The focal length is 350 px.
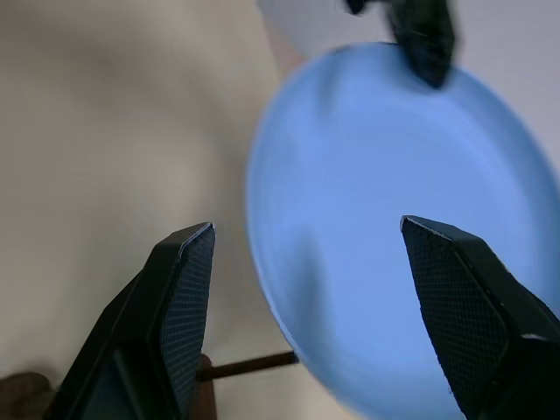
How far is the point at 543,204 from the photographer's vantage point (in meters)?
0.195

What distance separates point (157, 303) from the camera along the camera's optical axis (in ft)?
0.206

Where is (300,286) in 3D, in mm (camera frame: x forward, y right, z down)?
(138, 10, 31)

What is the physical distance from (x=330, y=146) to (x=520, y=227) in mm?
122

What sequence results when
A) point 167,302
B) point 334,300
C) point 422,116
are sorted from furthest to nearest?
point 422,116 → point 334,300 → point 167,302

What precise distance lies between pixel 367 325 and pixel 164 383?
0.348 ft

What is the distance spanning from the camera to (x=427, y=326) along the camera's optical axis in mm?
88

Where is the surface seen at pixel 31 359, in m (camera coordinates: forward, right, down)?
(0.176, -0.125, 0.077)

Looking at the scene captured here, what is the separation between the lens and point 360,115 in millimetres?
186

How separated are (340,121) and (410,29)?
65 mm

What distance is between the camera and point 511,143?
20.0cm

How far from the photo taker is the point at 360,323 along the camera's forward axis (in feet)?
0.486

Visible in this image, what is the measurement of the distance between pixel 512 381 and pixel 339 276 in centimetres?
9.2

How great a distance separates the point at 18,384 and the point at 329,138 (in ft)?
0.617

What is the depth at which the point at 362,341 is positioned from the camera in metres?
0.145

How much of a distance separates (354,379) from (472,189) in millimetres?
133

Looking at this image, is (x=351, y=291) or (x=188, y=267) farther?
(x=351, y=291)

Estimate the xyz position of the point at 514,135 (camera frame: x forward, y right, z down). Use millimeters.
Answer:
(200, 139, -44)

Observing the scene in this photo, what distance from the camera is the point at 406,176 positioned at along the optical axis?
189 millimetres

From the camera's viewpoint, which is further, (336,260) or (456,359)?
(336,260)

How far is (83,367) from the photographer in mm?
55

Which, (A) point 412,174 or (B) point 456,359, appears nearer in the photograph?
(B) point 456,359

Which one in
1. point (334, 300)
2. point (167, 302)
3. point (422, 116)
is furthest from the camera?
point (422, 116)
